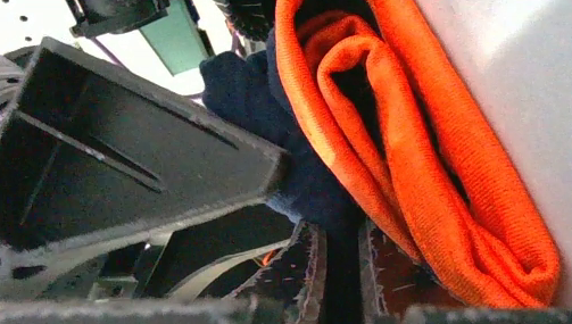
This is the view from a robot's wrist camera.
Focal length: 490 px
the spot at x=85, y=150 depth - 154 millimeters
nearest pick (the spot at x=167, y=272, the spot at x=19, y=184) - the spot at x=19, y=184
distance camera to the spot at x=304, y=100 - 99 millimeters
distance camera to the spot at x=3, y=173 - 157 millimeters
